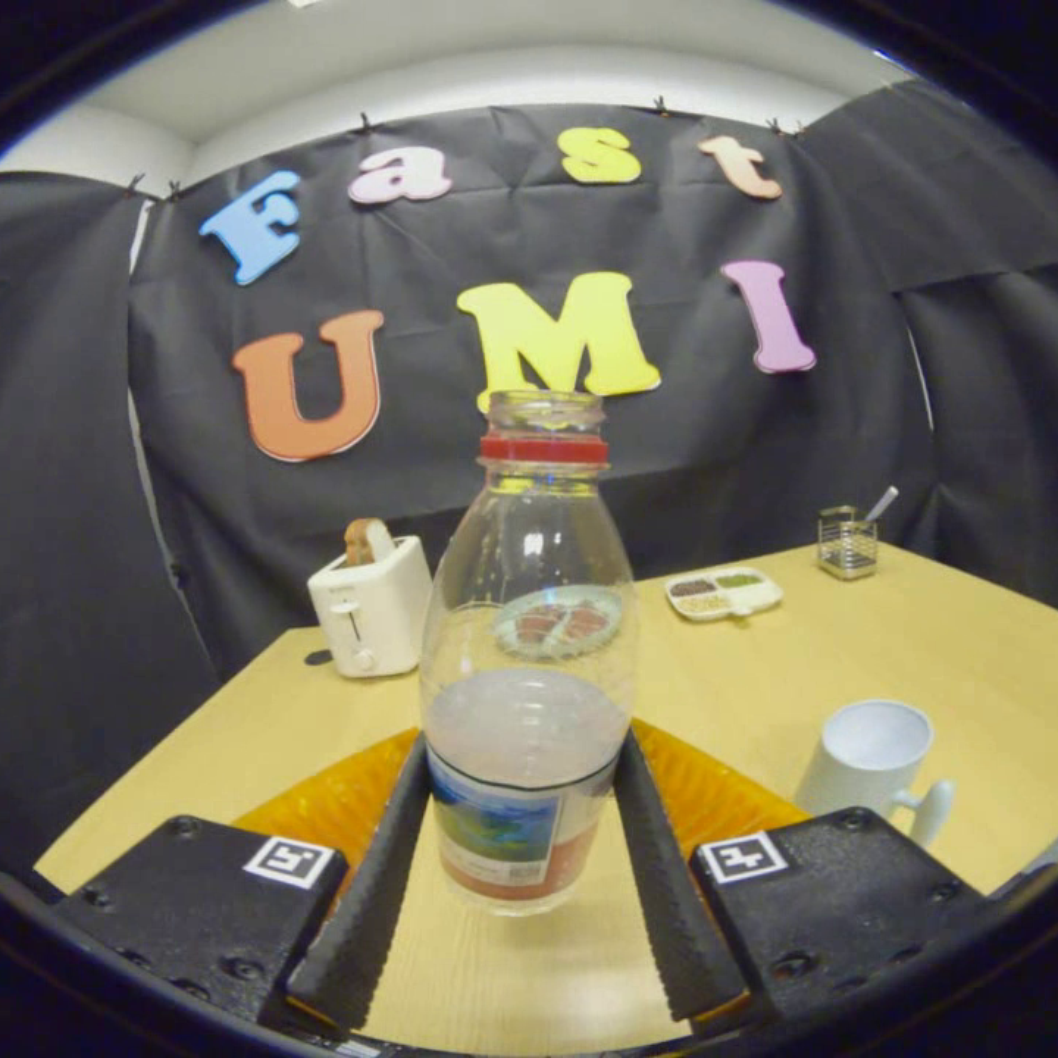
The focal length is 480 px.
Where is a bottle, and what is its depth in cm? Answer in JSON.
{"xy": [526, 659], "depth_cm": 10.3}
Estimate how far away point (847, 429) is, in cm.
88.6
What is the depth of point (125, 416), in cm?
74.5
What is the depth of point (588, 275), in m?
0.811
